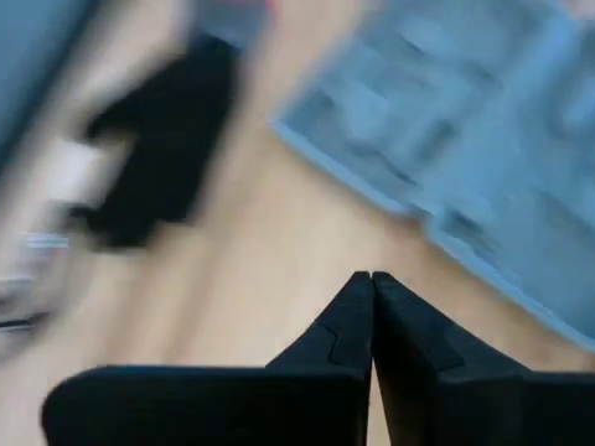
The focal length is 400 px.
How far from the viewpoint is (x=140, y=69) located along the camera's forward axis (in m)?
0.361

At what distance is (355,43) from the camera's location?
311 mm

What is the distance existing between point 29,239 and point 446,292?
307 mm

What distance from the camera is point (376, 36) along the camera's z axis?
1.019 ft

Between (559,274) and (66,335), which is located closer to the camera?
(559,274)

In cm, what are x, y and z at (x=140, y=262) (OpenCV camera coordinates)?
(-11.1, 2.8, 29.4)

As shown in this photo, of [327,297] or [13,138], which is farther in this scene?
[13,138]

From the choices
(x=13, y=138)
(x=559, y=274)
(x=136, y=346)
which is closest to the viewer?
(x=559, y=274)

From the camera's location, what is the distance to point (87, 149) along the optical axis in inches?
13.37

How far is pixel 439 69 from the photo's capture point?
28.9 cm

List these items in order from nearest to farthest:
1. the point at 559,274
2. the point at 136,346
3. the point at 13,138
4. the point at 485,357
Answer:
the point at 485,357, the point at 559,274, the point at 136,346, the point at 13,138

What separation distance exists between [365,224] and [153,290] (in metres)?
0.153

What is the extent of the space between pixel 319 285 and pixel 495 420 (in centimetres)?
22.2

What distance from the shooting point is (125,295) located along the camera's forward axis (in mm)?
287

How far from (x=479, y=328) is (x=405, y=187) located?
0.098 metres

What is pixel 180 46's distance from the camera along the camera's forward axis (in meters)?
0.344

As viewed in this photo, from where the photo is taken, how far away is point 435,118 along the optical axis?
0.896 ft

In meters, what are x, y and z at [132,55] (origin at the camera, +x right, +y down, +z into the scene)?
(-0.147, -0.150, 0.370)

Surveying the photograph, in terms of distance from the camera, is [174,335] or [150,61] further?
[150,61]

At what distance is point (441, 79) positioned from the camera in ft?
0.936

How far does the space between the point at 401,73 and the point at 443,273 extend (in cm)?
15.1

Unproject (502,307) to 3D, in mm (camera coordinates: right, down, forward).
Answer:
(125, 52, 233)

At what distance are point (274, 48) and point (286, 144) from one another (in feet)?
0.314
